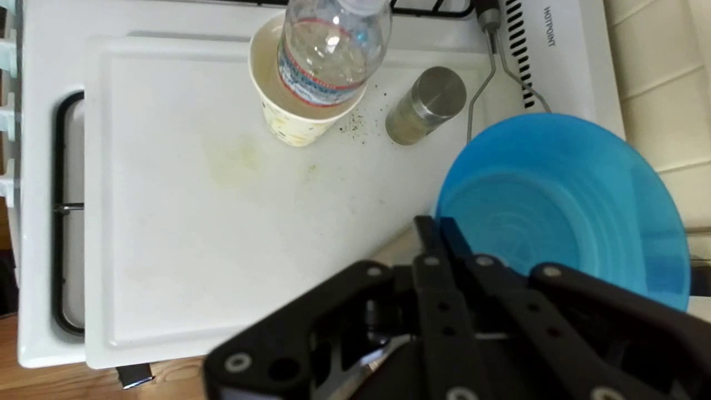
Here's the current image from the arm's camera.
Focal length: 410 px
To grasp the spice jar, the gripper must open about 0.039 m.
